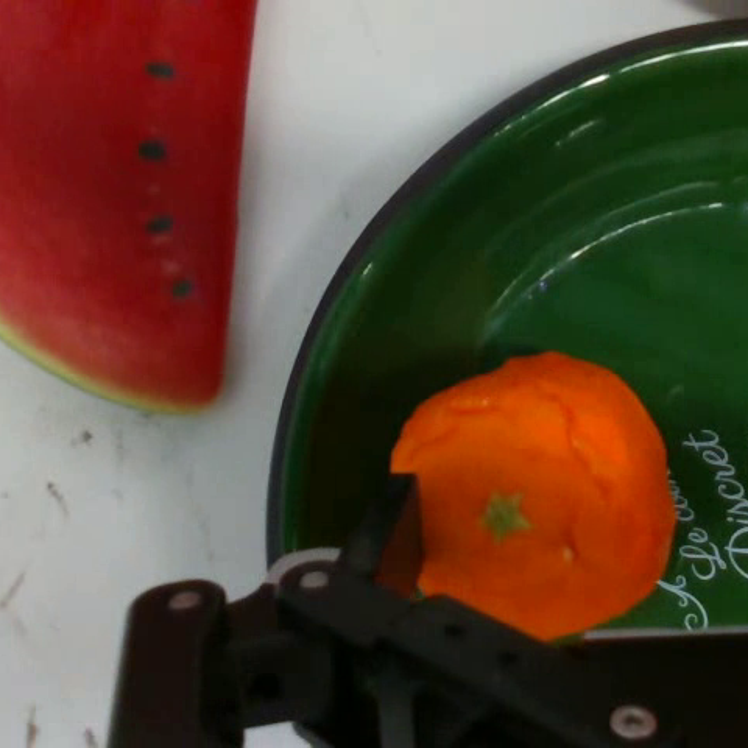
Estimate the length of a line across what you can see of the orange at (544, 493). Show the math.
True span ≈ 5.9 cm
Opposite edges: (397, 441), (673, 539)
Apparent span = sqrt((673 - 397)^2 + (539 - 441)^2) = 293 px
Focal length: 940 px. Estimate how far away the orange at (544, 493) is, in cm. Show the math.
Distance = focal length * true span / apparent span = 940 * 5.9 / 293 = 18.9 cm
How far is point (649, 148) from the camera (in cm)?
22.0
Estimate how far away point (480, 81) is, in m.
0.233
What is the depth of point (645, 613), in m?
0.233
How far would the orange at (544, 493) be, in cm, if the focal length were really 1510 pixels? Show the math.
Distance = focal length * true span / apparent span = 1510 * 5.9 / 293 = 30.4 cm
